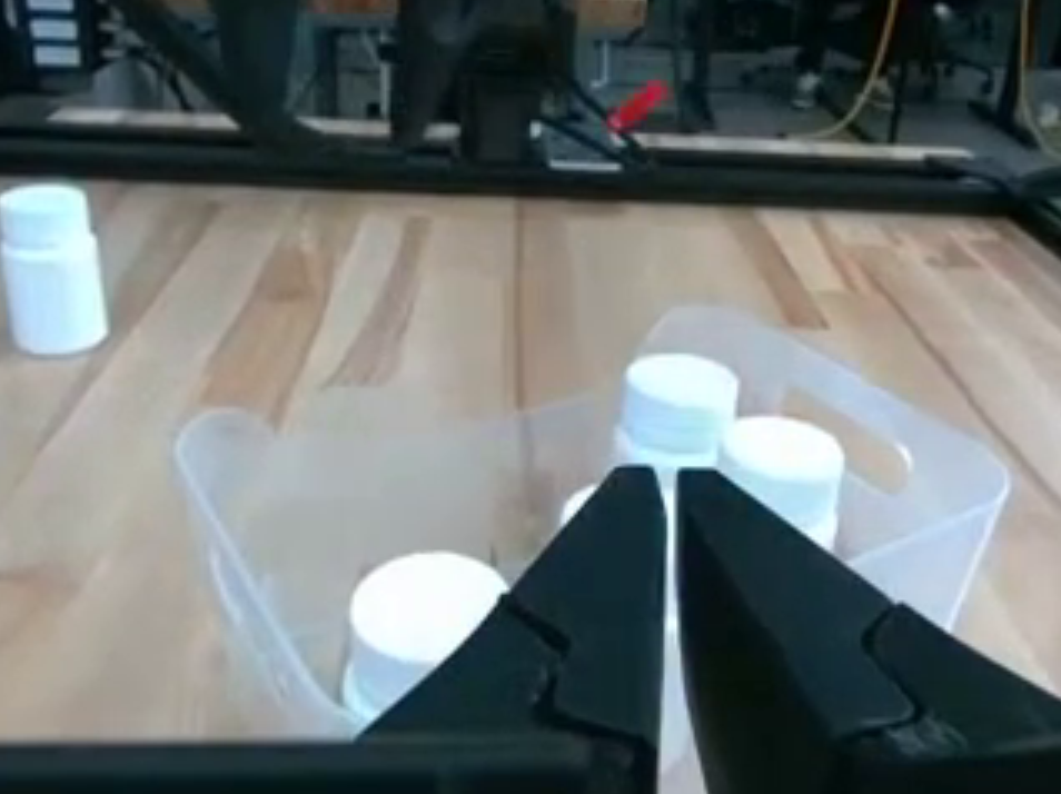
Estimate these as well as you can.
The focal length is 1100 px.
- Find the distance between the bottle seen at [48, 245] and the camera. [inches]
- 18.9 inches
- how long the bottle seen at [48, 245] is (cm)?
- 7.8 centimetres
